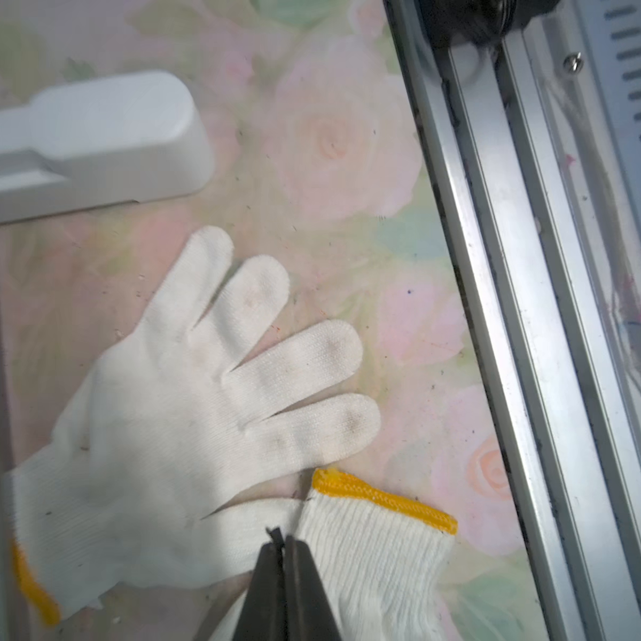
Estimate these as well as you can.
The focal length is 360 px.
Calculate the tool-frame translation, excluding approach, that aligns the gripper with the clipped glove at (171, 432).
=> 55 mm left, 30 mm down.
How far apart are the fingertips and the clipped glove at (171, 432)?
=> 101 mm.
